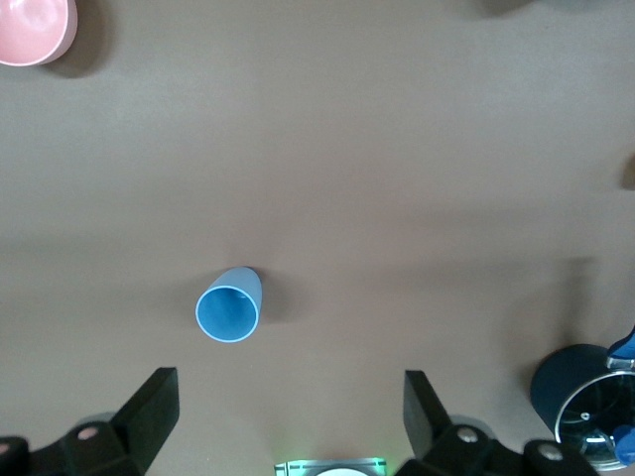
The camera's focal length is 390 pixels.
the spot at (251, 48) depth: 494 mm.
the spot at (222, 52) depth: 495 mm.
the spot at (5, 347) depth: 605 mm.
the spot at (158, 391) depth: 131 mm.
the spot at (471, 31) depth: 491 mm.
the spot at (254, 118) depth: 517 mm.
